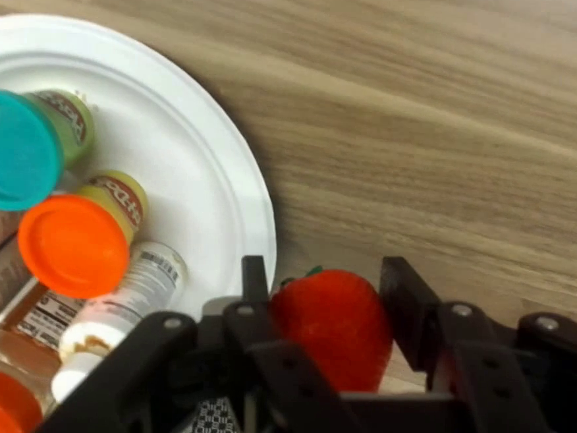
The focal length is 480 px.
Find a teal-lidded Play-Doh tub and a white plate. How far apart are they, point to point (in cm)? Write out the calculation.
Teal-lidded Play-Doh tub: at (2, 150), depth ≈ 20.3 cm
White plate: at (189, 151), depth ≈ 24.4 cm
Gap across the image ≈ 7.5 cm
Depth gap = 24.4 - 20.3 = 4.1 cm
Straight-line distance = sqrt(gap across the image^2 + depth gap^2) = sqrt(7.5^2 + 4.1^2) = 8.5 cm
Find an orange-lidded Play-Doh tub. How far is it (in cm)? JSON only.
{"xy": [74, 248], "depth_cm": 21.6}
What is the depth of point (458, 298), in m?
0.262
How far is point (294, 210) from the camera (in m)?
0.254
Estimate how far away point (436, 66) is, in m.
0.212
